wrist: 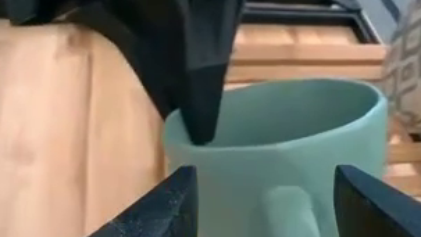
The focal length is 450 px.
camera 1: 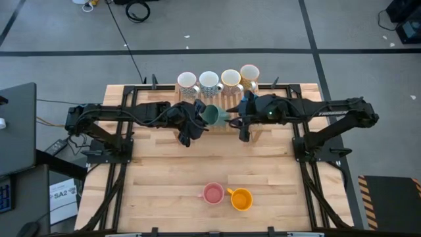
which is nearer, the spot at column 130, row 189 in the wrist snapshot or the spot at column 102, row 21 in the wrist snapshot The spot at column 102, row 21 in the wrist snapshot
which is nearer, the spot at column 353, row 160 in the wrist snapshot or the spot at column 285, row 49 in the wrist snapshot The spot at column 353, row 160 in the wrist snapshot
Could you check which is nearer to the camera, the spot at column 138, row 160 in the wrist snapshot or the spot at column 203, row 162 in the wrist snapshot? The spot at column 203, row 162 in the wrist snapshot
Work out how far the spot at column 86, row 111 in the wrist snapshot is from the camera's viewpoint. 20.3 inches
